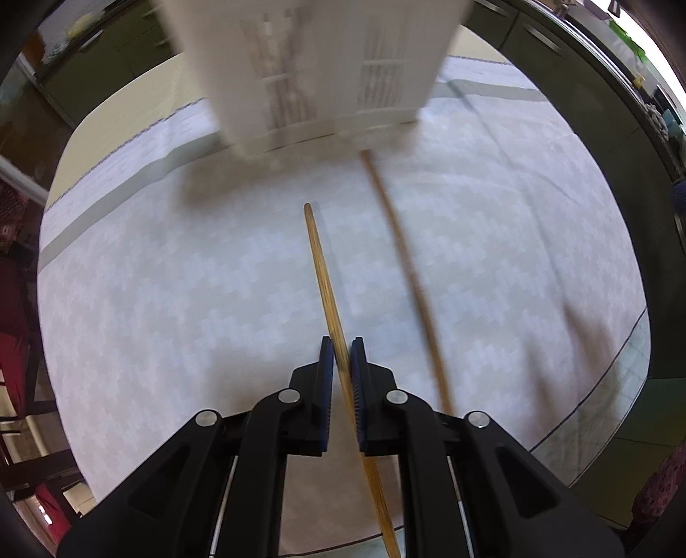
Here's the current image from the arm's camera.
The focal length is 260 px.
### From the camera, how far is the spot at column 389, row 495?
4.4 inches or so.

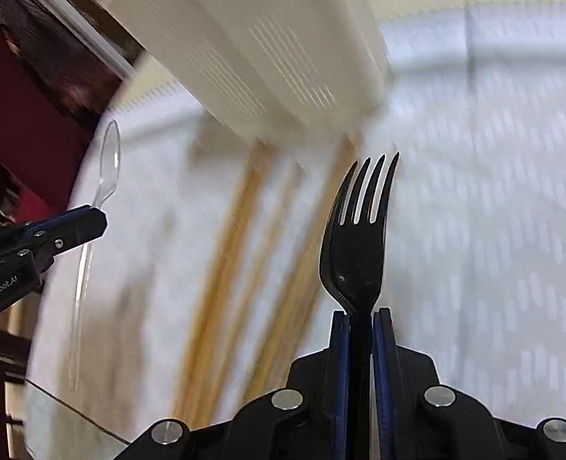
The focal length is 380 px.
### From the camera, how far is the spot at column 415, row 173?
8.3 inches or so.

